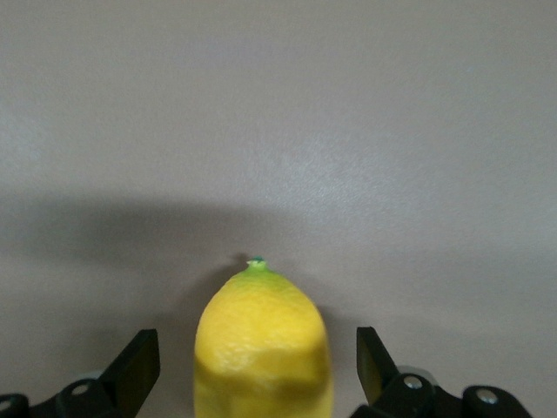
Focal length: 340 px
So how far away from us is the surface at <93, 381> in this picture? Reply in plain English.
Looks like 4.2 inches.
Can the camera see the tape right now? (yes/no)
no
In this image, is the surface at <17, 106> over 3 inches away from the camera? (yes/no)
yes
Depth to the lemon, please. Reply in plain English.
I'd estimate 4.9 inches.
